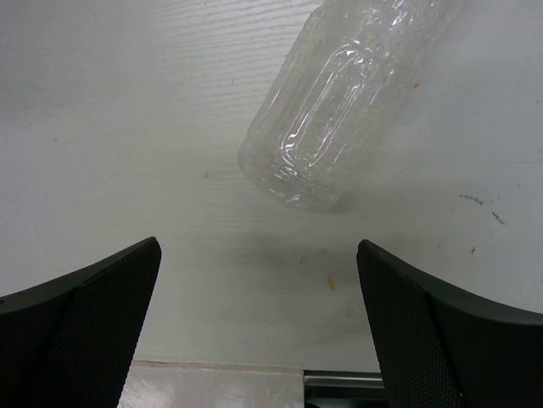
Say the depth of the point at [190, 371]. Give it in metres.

~0.286m.

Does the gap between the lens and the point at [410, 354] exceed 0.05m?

Yes.

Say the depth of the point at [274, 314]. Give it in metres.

~0.260m.

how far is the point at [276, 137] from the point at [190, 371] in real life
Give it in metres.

~0.212m.

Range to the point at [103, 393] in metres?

~0.102m.

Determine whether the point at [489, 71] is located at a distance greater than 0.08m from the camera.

Yes.

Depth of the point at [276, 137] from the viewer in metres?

~0.217m.

